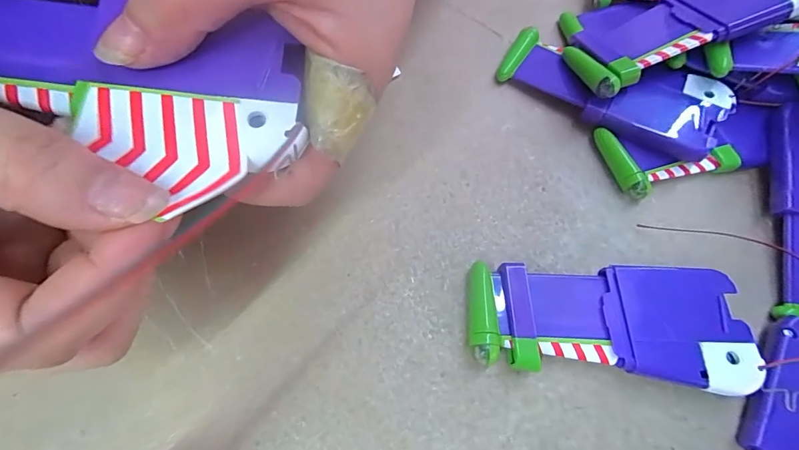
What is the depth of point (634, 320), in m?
0.171
